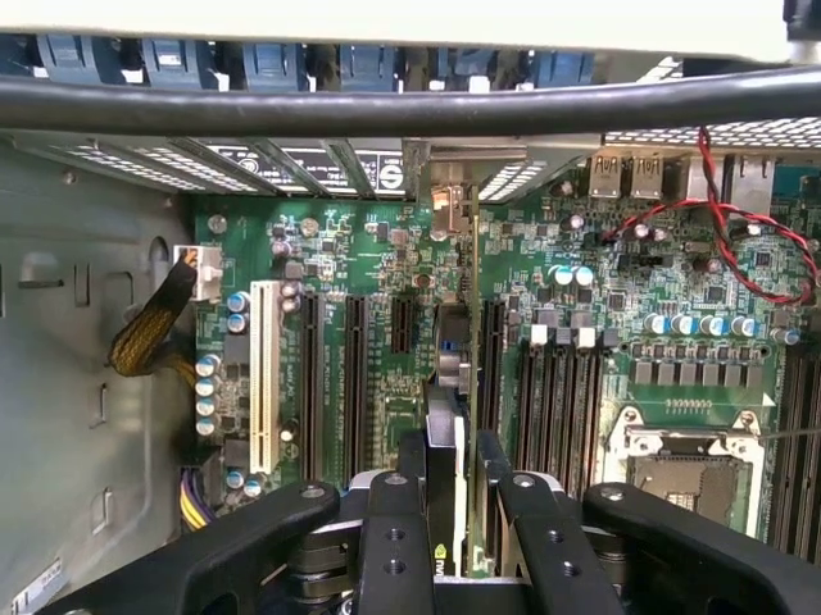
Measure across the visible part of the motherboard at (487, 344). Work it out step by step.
True size ≈ 27.5 cm
Edges: (197, 331), (786, 359)
Apparent size = sqrt((786 - 197)^2 + (359 - 331)^2) = 590 px
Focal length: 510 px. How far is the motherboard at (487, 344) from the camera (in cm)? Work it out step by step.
Distance from the camera = focal length * true size / apparent size = 510 * 27.5 / 590 = 23.8 cm
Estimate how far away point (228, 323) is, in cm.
22.5
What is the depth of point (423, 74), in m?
0.114
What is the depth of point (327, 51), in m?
0.106
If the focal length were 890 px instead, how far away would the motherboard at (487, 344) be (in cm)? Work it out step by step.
Distance from the camera = focal length * true size / apparent size = 890 * 27.5 / 590 = 41.5 cm
